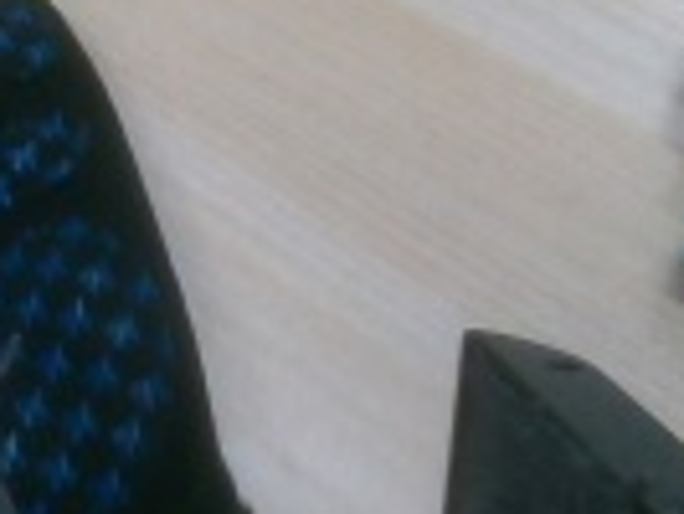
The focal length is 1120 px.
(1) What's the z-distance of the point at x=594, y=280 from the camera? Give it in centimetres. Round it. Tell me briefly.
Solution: It's 17 cm away.
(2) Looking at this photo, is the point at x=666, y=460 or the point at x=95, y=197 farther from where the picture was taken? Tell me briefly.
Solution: I'd go with the point at x=95, y=197.
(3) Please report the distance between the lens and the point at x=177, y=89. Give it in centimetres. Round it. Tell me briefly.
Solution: Roughly 18 cm from the viewpoint.
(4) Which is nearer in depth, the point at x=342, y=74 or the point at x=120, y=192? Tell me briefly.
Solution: The point at x=120, y=192 is the nearer one.
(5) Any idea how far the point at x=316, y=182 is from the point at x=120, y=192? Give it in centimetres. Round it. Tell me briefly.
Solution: Approximately 3 cm.
